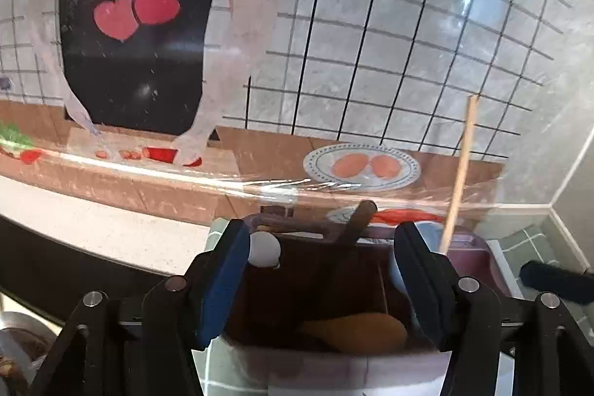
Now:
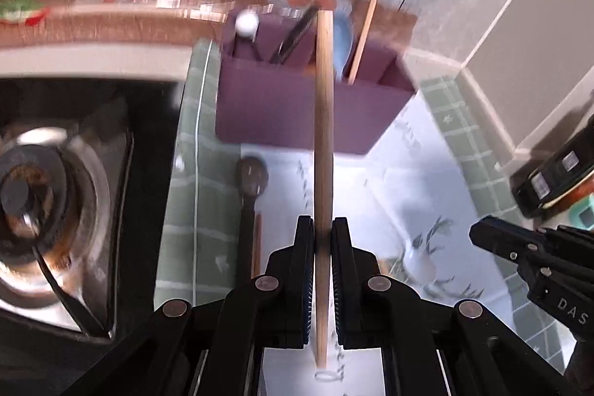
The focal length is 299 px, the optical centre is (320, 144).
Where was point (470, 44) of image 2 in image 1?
[559, 178]
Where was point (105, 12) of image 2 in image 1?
[99, 171]
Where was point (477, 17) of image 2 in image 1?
[569, 146]
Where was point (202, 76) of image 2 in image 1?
hidden
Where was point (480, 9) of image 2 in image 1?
[572, 136]
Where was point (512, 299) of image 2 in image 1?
out of view
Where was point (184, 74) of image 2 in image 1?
hidden
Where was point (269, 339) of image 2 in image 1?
on the gripper
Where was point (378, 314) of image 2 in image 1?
on the gripper
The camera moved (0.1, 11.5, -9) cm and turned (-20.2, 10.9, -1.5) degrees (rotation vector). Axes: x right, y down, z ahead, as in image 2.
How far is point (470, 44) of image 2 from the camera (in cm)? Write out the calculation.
Same point in image 1: (559, 178)
Lens distortion: too large to triangulate
Depth by eye ≈ 46.7 cm
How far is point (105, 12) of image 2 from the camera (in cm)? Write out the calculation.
Same point in image 1: (99, 171)
Lens distortion: too large to triangulate
Depth by eye ≈ 29.3 cm
